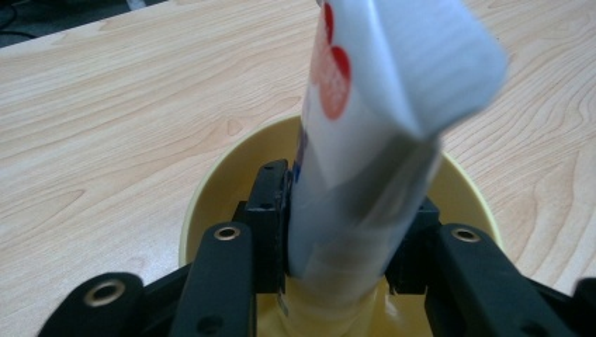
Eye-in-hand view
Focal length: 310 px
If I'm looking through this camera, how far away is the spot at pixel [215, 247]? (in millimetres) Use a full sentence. The spot at pixel [215, 247] has a depth from the camera of 67 mm.
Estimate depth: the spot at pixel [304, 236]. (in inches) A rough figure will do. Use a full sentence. The camera sees the spot at pixel [304, 236] at a depth of 3 in.
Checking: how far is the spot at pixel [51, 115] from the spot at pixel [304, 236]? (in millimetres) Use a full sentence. The segment joining the spot at pixel [51, 115] and the spot at pixel [304, 236] has a length of 243 mm.
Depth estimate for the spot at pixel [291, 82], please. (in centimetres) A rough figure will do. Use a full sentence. Along the camera's viewing axis, the spot at pixel [291, 82] is 25 cm out.
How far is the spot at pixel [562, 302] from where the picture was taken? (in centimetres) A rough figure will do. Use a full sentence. In this image, the depth of the spot at pixel [562, 302] is roughly 6 cm.
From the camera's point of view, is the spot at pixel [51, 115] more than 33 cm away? No.
